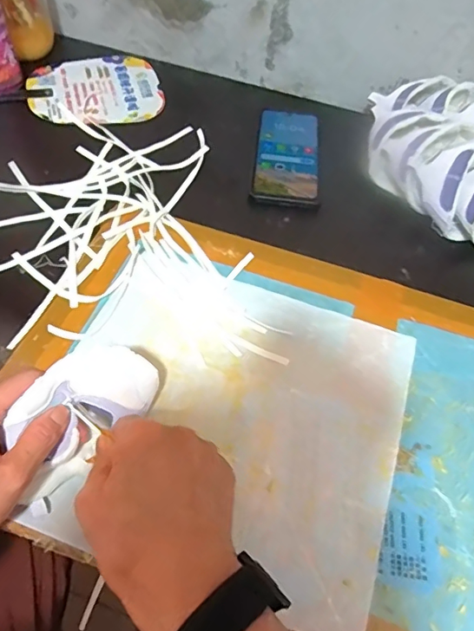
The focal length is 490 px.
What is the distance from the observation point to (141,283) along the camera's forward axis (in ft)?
1.51

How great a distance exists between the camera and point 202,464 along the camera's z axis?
275 millimetres

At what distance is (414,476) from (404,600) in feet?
0.28

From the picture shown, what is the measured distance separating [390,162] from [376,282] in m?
0.15

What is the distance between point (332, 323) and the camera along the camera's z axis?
17.75 inches

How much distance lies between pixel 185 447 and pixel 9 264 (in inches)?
11.67

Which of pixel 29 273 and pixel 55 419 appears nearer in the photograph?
pixel 55 419

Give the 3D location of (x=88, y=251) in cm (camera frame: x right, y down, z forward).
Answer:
(-14.3, -6.2, 47.8)

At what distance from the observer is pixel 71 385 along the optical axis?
0.34m

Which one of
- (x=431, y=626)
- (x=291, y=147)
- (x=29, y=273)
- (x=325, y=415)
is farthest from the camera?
(x=291, y=147)

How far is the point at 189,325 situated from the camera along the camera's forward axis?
0.44 meters

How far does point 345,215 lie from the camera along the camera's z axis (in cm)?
53.1

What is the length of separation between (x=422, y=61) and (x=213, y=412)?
494 mm

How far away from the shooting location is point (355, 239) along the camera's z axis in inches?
20.34

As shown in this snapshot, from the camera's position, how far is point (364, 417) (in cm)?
39.7

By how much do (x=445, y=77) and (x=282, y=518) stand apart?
0.53m

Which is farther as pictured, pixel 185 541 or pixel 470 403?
pixel 470 403

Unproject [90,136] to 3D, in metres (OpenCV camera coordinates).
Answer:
(-0.174, -0.214, 0.588)

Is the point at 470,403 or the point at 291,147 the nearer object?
the point at 470,403

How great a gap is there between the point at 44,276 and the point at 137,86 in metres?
0.33

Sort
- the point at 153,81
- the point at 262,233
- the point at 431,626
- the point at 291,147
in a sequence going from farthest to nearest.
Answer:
the point at 153,81 > the point at 291,147 > the point at 262,233 > the point at 431,626

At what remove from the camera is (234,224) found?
52.2 cm

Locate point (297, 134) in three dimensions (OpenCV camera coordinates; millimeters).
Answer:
(73, -220, 600)
